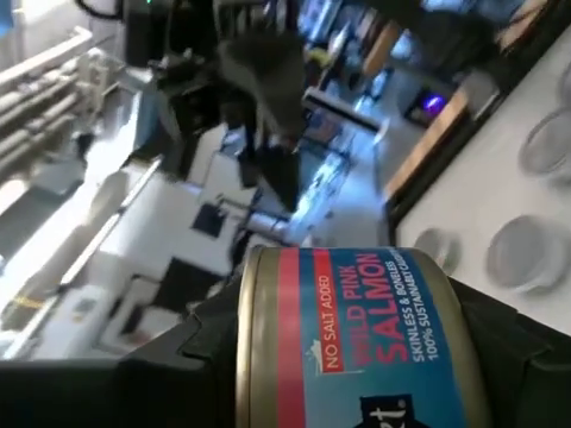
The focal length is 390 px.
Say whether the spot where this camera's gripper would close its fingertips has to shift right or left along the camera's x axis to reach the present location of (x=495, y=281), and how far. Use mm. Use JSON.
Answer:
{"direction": "right", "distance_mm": 234}

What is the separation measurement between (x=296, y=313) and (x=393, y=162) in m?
3.59

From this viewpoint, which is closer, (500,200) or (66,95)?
(500,200)

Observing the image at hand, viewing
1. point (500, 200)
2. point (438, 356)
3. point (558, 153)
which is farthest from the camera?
point (500, 200)

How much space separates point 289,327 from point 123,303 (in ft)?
14.66

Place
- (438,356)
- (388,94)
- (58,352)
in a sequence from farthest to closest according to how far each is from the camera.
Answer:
(388,94), (58,352), (438,356)

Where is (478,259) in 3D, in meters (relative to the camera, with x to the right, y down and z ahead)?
(0.277, 0.065, 0.534)

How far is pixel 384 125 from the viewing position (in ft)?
13.58

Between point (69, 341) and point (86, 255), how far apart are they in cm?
88.0

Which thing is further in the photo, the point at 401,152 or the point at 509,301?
the point at 401,152

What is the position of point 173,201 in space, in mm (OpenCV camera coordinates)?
(-1380, -154, 4827)

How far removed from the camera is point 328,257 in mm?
90

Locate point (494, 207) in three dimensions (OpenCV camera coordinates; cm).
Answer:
(30.5, -1.0, 54.6)

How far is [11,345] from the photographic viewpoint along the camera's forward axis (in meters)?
3.40

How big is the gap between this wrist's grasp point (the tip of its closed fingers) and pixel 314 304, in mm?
34

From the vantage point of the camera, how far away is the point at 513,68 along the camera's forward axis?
0.60 metres

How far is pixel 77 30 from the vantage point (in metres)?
3.68

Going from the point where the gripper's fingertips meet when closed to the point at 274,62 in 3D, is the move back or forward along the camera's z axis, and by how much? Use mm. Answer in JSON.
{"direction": "forward", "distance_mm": 167}

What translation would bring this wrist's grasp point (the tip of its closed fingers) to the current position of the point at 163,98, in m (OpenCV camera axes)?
(-0.114, -0.114, 0.208)

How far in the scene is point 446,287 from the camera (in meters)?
0.08

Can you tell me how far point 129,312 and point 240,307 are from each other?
4423 mm

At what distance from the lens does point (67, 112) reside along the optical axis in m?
3.72

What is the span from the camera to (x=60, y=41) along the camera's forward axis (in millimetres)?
3509

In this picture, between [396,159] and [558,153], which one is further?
[396,159]

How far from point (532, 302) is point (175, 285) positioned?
154.07 inches

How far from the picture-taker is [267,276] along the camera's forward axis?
0.09m

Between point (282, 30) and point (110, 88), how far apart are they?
436.3 centimetres
